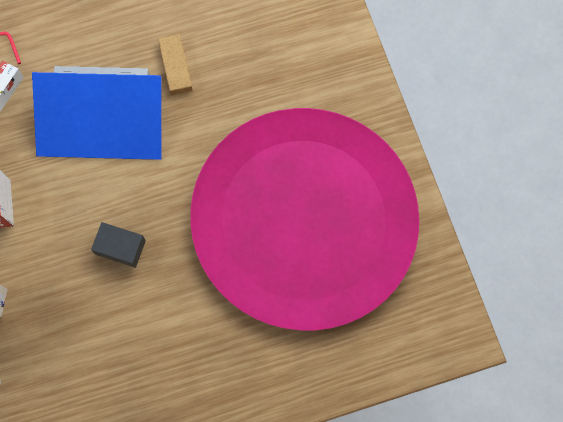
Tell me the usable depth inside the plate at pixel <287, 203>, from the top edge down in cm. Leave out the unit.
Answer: 1.5
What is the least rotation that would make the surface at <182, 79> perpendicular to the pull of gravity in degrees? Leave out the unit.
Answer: 0
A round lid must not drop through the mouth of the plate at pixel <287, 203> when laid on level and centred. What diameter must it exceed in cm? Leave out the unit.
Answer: 24.7
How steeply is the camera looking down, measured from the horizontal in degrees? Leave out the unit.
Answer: 75
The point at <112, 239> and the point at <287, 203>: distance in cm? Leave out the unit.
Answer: 19.5
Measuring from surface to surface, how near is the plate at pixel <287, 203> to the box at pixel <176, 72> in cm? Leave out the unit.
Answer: 7.5
